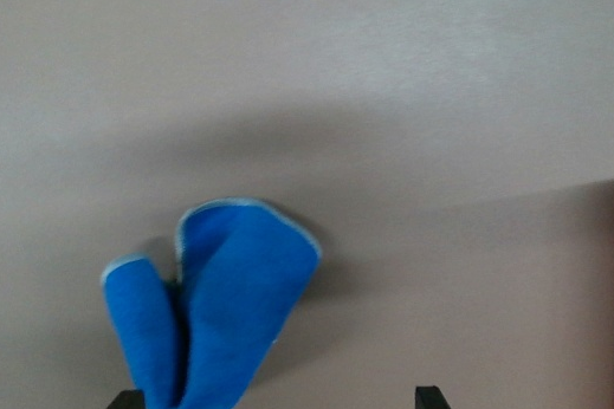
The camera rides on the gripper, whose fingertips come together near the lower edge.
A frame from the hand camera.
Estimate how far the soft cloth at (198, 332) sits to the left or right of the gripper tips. 5.4 cm to the left.
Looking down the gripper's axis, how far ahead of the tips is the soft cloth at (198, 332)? 9.8 cm.
